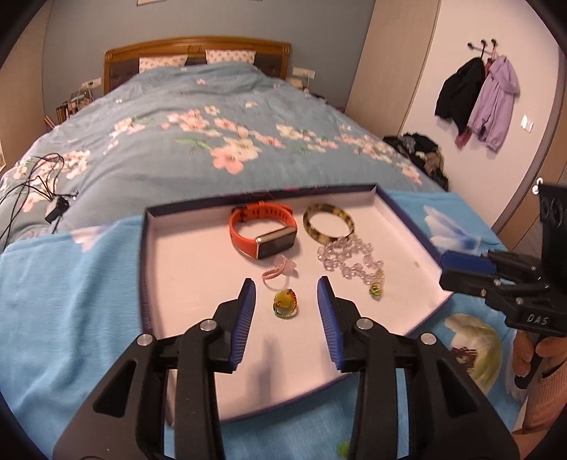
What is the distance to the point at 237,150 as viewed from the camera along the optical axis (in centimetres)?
45.0

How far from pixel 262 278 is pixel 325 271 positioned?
61 millimetres

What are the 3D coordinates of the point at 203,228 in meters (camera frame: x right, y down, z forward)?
(-0.084, 0.001, 0.210)

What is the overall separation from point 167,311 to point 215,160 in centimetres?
33.1

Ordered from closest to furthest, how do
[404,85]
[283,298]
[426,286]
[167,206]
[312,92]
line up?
[283,298], [167,206], [426,286], [404,85], [312,92]

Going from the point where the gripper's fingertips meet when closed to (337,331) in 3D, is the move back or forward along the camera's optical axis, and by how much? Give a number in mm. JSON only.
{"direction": "back", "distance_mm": 55}

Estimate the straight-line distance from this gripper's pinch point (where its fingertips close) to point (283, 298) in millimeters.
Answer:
38

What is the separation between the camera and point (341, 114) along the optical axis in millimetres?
1080

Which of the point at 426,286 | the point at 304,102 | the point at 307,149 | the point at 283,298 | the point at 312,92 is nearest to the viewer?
the point at 283,298

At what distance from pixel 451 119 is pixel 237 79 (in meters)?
1.644

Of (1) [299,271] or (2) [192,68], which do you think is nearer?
(1) [299,271]

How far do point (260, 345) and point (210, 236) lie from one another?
114 millimetres

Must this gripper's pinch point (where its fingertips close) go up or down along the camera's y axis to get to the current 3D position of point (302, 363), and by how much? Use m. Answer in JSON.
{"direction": "down", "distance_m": 0.064}

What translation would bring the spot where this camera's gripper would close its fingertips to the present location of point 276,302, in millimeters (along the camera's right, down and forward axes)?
(-7, 22, 30)

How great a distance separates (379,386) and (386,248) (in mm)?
220

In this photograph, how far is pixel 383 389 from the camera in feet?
0.147

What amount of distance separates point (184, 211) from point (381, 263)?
0.213 m

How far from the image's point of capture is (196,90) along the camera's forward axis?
3.005 feet

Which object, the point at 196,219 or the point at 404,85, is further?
the point at 404,85

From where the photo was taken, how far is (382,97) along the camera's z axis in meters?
1.757

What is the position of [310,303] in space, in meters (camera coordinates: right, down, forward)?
(0.020, 0.064, 0.176)

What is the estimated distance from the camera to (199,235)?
20.3 cm

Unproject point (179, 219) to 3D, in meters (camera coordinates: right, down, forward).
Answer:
(-0.106, -0.008, 0.197)

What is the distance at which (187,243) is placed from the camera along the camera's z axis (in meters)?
0.193

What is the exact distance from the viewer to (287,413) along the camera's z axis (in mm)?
108

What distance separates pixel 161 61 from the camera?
1.171m

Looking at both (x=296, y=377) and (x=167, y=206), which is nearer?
(x=296, y=377)
